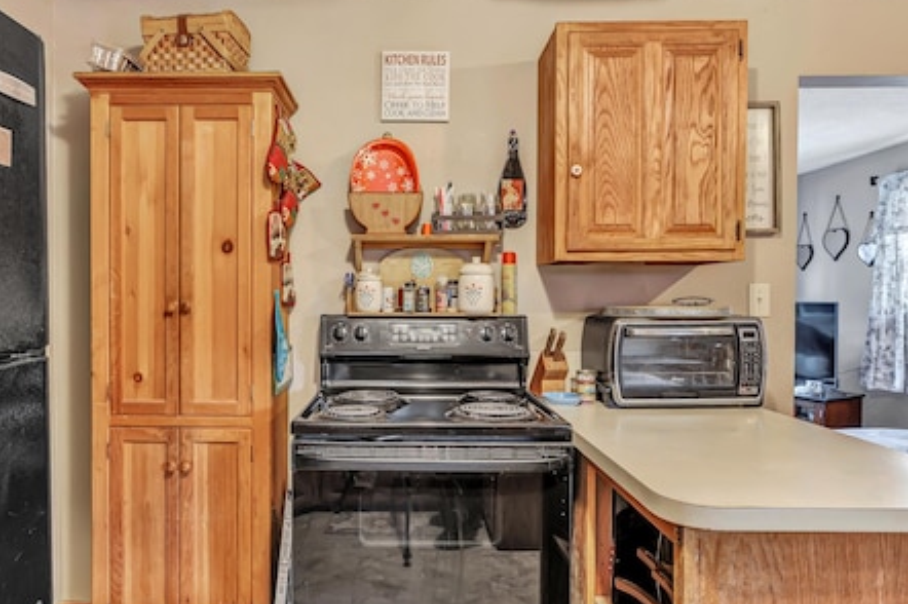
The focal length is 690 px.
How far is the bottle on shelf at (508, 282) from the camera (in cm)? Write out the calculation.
Edges: (508, 251), (507, 314)
Actual size ≈ 22.4 cm
Size in pixels = sqrt((508 - 507)^2 + (314 - 251)^2) = 63 px
Distance from the camera = focal length * actual size / size in pixels = 690 * 22.4 / 63 = 245.3 cm
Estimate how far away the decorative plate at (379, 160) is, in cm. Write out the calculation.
Edges: (348, 174), (419, 174)
Actual size ≈ 25.7 cm
Size in pixels = 419 - 348 = 71 px
Distance from the camera = focal length * actual size / size in pixels = 690 * 25.7 / 71 = 249.8 cm
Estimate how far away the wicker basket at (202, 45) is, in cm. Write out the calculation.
Edges: (141, 46), (251, 41)
Actual size ≈ 35.8 cm
Size in pixels = sqrt((251 - 141)^2 + (46 - 41)^2) = 110 px
Distance from the camera = focal length * actual size / size in pixels = 690 * 35.8 / 110 = 224.6 cm
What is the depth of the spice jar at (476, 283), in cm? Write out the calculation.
Edges: (476, 257), (475, 314)
Actual size ≈ 19.8 cm
Size in pixels = sqrt((476 - 475)^2 + (314 - 257)^2) = 57 px
Distance from the camera = focal length * actual size / size in pixels = 690 * 19.8 / 57 = 239.7 cm
